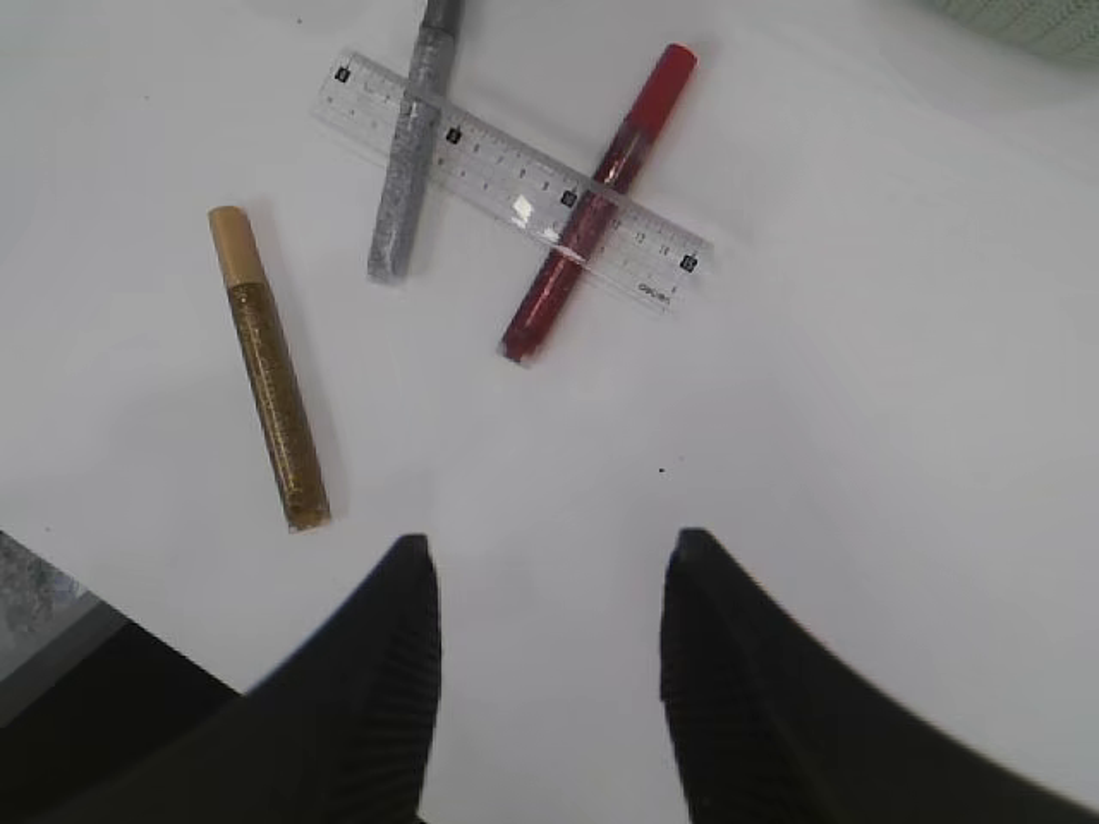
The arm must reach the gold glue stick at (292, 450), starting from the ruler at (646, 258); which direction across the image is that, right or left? left
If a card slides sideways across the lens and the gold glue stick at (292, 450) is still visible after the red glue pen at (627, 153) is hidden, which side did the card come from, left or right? right
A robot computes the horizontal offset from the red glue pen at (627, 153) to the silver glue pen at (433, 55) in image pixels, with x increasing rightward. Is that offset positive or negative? negative
